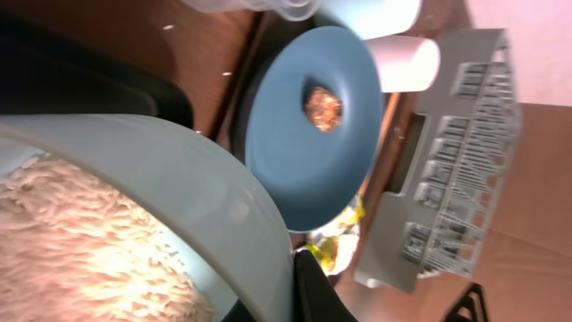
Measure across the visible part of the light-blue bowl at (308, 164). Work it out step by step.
Actual span ≈ 19.4 cm
Opposite edges: (292, 230), (335, 27)
Span in the image = √((335 − 292)² + (230 − 27)²) = 208 px
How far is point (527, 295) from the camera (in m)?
0.80
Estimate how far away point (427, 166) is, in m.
0.48
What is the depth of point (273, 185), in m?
0.31
